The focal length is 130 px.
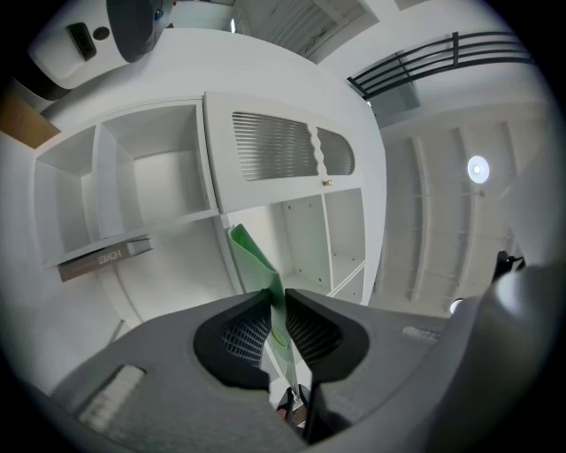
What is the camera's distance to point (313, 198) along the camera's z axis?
46.8 cm

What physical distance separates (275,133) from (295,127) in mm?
87

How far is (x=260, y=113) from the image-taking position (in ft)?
0.950

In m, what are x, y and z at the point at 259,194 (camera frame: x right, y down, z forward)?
(-0.053, -0.072, 0.299)

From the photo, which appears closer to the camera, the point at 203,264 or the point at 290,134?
the point at 290,134

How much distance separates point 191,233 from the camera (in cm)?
43.6

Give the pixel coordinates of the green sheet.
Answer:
(257, 261)

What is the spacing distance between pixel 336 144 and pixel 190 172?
1.901 feet

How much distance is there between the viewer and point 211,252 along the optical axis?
0.481m

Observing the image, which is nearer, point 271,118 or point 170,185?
point 271,118

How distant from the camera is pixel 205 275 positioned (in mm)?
467

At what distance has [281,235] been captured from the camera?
0.651 meters

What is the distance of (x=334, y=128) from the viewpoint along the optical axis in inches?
18.34

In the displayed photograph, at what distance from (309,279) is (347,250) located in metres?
0.321

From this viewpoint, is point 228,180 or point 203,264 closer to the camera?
point 228,180

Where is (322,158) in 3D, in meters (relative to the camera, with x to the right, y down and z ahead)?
(0.134, -0.227, 0.417)

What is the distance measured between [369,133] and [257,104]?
173.4 centimetres

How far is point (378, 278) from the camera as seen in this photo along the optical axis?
413.0 centimetres
